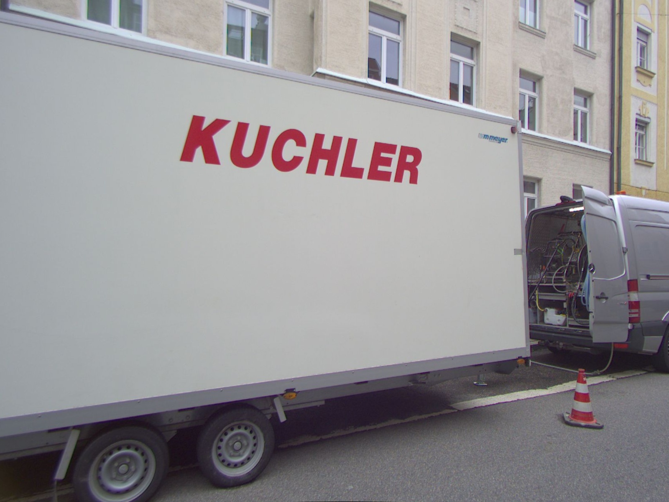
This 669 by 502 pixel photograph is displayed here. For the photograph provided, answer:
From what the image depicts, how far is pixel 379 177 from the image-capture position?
11.2 feet

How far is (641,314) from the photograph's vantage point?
18.5 feet

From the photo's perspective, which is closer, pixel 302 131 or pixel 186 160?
pixel 186 160

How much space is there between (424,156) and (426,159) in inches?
1.2

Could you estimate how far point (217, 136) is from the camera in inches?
113

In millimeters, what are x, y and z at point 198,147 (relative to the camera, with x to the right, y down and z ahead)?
(-921, -669, 2818)

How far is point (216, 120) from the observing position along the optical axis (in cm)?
288

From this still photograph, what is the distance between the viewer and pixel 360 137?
3.35 meters

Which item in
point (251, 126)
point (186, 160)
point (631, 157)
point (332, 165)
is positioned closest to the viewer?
point (186, 160)

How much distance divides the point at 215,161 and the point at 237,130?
279 millimetres

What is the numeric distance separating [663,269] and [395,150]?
5223mm

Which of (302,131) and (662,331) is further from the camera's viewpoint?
(662,331)

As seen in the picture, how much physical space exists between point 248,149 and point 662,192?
21.9 m

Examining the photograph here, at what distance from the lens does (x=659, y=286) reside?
18.9 feet

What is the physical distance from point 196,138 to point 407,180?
67.9 inches

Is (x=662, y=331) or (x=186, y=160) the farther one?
(x=662, y=331)

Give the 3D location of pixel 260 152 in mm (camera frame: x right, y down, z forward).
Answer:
(-534, -679, 2979)

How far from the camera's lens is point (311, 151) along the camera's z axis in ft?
10.4

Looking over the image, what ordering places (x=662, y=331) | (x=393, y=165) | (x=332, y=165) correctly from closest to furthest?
(x=332, y=165) < (x=393, y=165) < (x=662, y=331)

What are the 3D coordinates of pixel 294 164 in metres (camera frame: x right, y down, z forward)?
(-0.30, -0.62, 3.09)

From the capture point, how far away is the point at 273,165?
3.02 m

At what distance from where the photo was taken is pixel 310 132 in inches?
124

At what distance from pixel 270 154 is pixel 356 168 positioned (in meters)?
0.72
